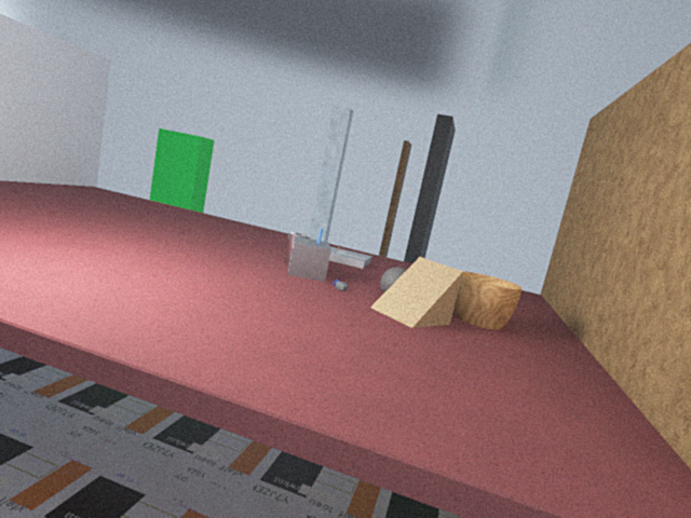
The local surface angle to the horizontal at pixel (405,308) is 44 degrees.
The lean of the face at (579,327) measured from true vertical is 1 degree.
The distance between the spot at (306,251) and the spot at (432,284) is 10.2 inches.
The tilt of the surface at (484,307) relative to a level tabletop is 80 degrees.
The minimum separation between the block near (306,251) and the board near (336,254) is 6.1 inches.
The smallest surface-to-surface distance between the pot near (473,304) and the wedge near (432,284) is 1.5 inches.
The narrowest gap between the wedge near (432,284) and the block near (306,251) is 5.9 inches.
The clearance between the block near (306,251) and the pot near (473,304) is 9.5 inches.
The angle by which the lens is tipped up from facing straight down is 81 degrees.
